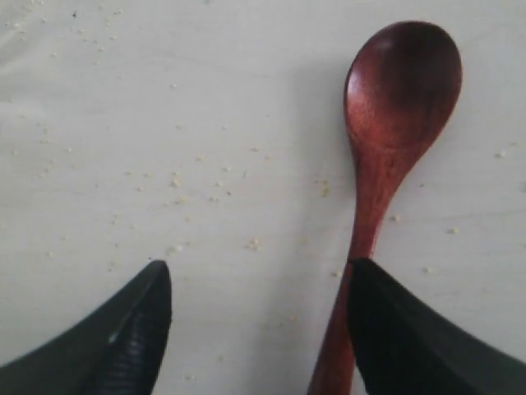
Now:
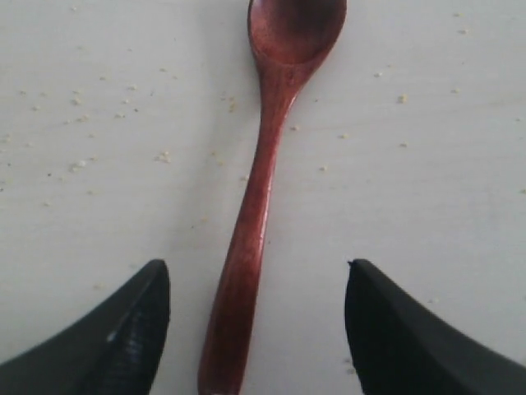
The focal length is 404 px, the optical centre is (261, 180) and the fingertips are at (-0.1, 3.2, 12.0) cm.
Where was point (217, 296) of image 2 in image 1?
out of view
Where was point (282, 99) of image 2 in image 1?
[380, 191]
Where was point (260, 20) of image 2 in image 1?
[358, 94]
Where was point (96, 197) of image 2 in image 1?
[190, 284]
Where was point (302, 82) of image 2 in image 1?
[405, 171]
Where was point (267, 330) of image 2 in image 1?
out of view
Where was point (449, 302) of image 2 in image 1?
out of view
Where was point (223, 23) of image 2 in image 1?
[318, 95]
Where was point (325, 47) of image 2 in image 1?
[433, 129]
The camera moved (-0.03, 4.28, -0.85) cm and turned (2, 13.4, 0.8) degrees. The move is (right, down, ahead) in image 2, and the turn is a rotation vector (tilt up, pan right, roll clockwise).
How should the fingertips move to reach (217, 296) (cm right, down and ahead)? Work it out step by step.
Same point in image 1: out of view, so can't triangulate
Estimated depth ≈ 14.3 cm
Right of the camera = (x − centre x) × depth / focal length = (217 − 261) × 14.3 / 404 = -1.6 cm
Down from the camera = (y − centre y) × depth / focal length = (296 − 180) × 14.3 / 404 = 4.1 cm
From the fingertips = (right, down, depth) − fingertips = (-1.6, 4.1, 14.3) − (-0.1, 3.2, 12.0) = (-1.5, 0.9, 2.3) cm
Between the fingers? no
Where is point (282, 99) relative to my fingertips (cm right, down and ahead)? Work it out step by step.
Same point in image 1: (380, 191)
Lens distortion: small
With the camera's turn undone = (380, 191) rotated by (-2, -13.4, -0.8) degrees = (283, 204)
Shift in y = 204 − 99 = 105 px
Pixels from centre = 204 − 180 = 24 px
Depth = (focal length × move down − pixels from centre × move ahead) / shift = (404 × 4.28 − 24 × (-0.85)) / 105 = (1729.12 − (-20.4)) / 105 = 1749.52 / 105 = 16.7 cm
Right of the camera = (x − centre x) × depth / focal length = (282 − 261) × 16.7 / 404 = 0.9 cm
Down from the camera = (y − centre y) × depth / focal length = (99 − 180) × 16.7 / 404 = -3.3 cm
From the fingertips = (right, down, depth) − fingertips = (0.9, -3.3, 16.7) − (-0.1, 3.2, 12.0) = (1.0, -6.5, 4.7) cm
Between the fingers? no
